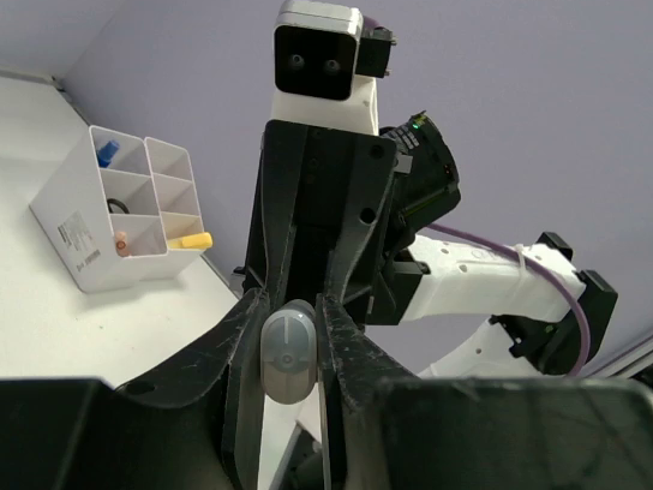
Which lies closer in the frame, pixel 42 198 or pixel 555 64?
pixel 42 198

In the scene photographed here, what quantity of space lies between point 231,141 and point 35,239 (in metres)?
0.395

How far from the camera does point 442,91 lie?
765 millimetres

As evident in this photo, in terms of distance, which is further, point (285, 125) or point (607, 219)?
point (607, 219)

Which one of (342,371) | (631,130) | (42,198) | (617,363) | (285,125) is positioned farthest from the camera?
(617,363)

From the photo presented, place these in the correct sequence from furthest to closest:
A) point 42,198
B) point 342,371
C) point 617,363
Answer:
point 617,363
point 42,198
point 342,371

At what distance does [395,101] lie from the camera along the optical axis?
0.781 m

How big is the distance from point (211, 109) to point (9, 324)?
521 millimetres

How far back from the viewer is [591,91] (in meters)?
0.729

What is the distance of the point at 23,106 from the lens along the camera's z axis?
2.279 feet

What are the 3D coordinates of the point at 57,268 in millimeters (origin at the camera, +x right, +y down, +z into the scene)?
(-314, 27, 534)

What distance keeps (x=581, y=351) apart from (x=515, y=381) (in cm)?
50.1

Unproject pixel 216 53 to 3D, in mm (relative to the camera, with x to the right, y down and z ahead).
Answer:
(-193, -336, 817)

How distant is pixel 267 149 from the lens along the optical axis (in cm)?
22.8

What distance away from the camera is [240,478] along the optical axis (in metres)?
0.060

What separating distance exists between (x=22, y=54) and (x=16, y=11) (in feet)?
0.303

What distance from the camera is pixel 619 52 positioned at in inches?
28.08

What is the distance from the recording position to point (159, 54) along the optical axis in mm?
835

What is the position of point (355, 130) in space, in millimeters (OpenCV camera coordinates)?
(16, -62, 254)

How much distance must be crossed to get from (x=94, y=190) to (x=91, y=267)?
0.290 feet

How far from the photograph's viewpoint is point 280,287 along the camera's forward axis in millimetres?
203
